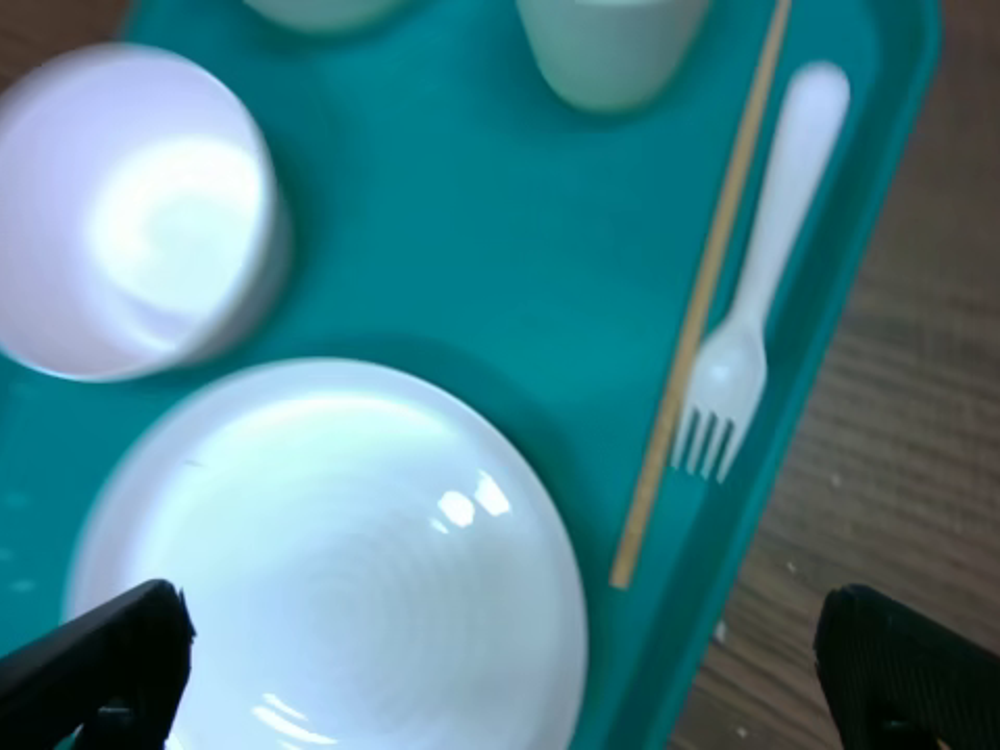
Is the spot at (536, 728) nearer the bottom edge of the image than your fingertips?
Yes.

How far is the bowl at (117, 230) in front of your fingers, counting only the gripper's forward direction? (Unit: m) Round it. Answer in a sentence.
Ignoring sideways offset, the bowl at (117, 230) is ahead of the fingertips along the gripper's pointing direction by 0.20 metres.

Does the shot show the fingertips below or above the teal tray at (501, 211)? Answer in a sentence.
The fingertips appear below the teal tray at (501, 211) in the shot.

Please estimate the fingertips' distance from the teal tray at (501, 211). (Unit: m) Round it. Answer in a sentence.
The teal tray at (501, 211) lies roughly 0.20 metres from the fingertips.

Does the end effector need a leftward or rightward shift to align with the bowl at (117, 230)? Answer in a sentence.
For alignment with the bowl at (117, 230), the direction of travel is left.

